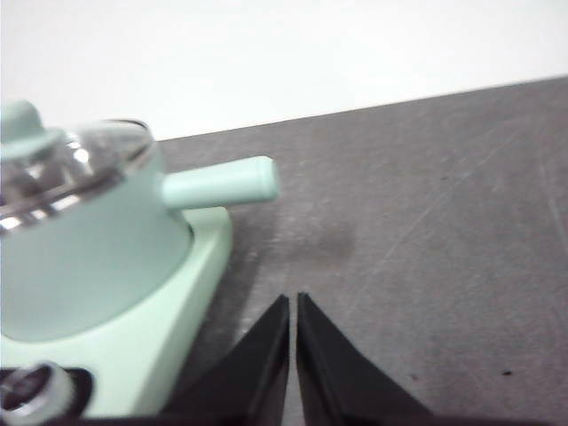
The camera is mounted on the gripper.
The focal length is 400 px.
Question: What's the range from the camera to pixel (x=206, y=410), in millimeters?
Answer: Approx. 68 mm

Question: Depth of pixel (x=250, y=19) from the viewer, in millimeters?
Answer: Approx. 655 mm

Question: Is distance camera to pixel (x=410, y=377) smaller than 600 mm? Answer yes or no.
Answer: Yes

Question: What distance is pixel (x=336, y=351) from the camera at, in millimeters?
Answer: Approx. 86 mm

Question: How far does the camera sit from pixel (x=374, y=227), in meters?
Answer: Approx. 0.383 m

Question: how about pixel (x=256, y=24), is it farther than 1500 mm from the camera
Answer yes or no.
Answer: No

